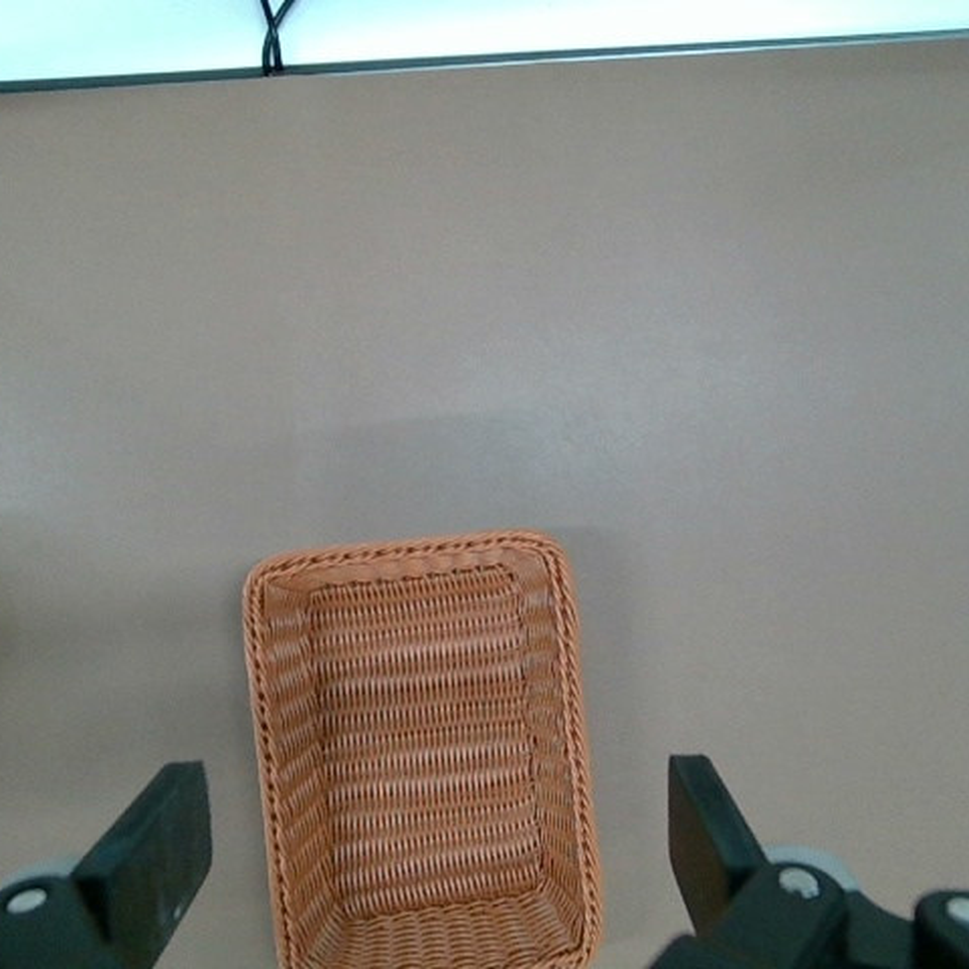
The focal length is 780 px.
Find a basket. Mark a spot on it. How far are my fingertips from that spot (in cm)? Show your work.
Where the fingertips would meet: pixel (439, 772), depth ≈ 16.4 cm
Basket: pixel (416, 677), depth ≈ 63.8 cm
Ahead = object depth - fingertip depth = 63.8 - 16.4 = 47.4 cm
Right of the fingertips ≈ -5.0 cm
Down from the fingertips ≈ 9.5 cm
Distance = √(ahead² + right² + down²) = √(47.4² + (-5.0)² + 9.5²) = 48.6 cm
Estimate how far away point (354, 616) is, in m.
0.636
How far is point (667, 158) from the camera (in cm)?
64.5
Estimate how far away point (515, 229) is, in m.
0.642
